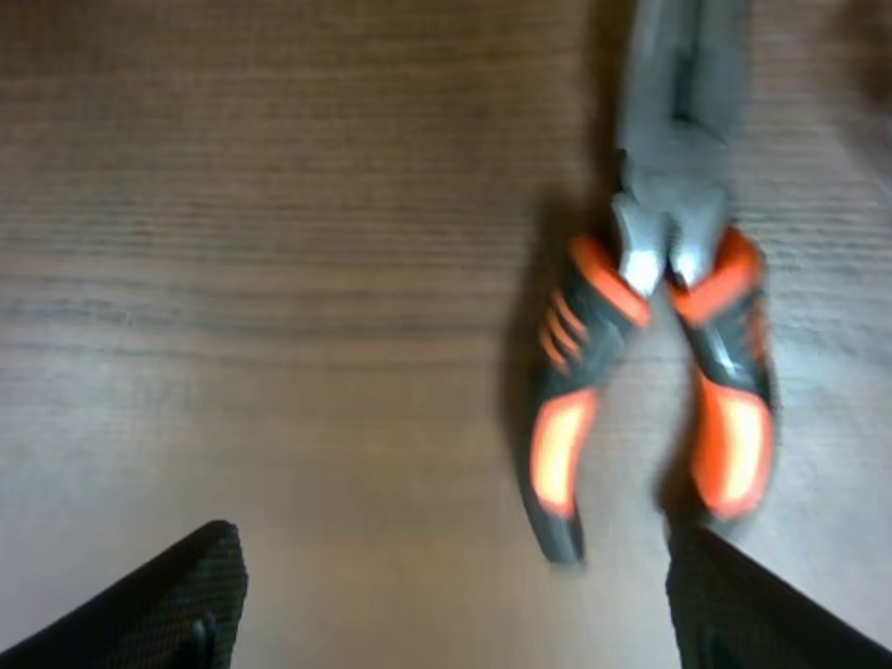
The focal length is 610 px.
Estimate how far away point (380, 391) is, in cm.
15.1
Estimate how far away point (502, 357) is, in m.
0.14
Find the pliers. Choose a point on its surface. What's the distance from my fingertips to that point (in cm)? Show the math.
Where the fingertips would meet: at (454, 554), depth ≈ 9.5 cm
Pliers: at (690, 257), depth ≈ 11.0 cm
Forward = object depth - fingertip depth = 11.0 - 9.5 = 1.5 cm
Right of the fingertips ≈ 4.3 cm
Down from the fingertips ≈ -4.9 cm
Straight-line distance = √(forward² + right² + down²) = √(1.5² + 4.3² + (-4.9)²) = 6.7 cm
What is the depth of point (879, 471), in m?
0.15
